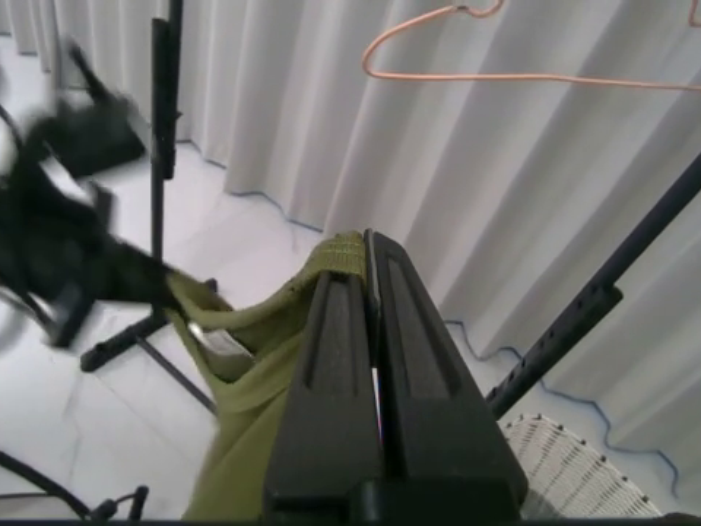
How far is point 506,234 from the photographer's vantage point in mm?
1229

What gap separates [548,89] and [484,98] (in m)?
0.142

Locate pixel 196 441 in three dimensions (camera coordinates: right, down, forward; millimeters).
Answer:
(-337, 390, 997)

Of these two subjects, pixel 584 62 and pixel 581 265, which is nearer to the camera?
pixel 584 62

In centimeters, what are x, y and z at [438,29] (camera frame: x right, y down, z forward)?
(20.6, -55.0, 110.8)

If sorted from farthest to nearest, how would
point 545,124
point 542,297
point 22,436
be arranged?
point 542,297 → point 545,124 → point 22,436

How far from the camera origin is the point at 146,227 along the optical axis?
140.7cm

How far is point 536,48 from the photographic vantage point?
1019 millimetres

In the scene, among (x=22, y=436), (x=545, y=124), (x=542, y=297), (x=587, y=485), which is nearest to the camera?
(x=587, y=485)

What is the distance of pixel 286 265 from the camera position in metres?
1.485

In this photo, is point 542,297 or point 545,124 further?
point 542,297

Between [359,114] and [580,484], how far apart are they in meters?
0.981

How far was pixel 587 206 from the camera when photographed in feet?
3.551

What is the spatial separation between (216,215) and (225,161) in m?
0.261

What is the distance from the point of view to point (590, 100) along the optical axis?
3.280 ft

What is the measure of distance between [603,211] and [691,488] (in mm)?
801

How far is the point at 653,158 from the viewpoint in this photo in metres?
0.979

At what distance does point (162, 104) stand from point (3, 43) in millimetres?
1807

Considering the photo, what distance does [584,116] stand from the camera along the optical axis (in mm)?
1021

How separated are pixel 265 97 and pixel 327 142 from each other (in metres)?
0.250

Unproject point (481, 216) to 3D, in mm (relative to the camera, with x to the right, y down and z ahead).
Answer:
(339, -121, 1243)

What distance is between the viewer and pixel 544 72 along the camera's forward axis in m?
1.026
